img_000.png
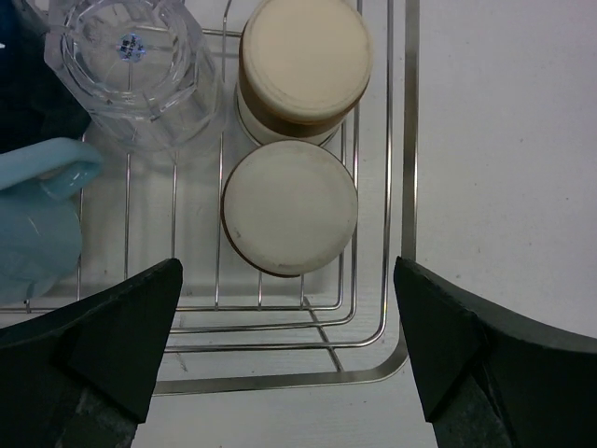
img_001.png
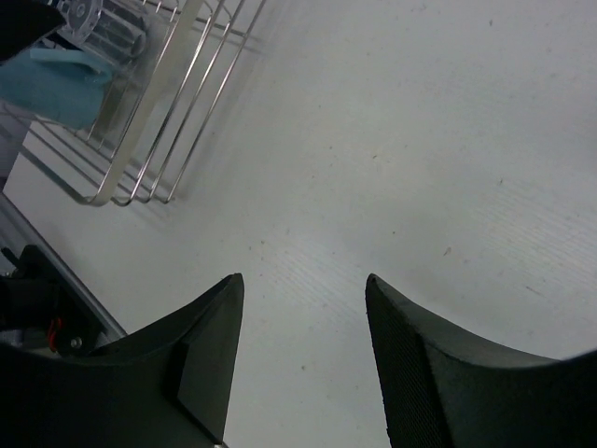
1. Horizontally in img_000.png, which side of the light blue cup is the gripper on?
right
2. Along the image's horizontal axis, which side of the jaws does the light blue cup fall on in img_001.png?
left
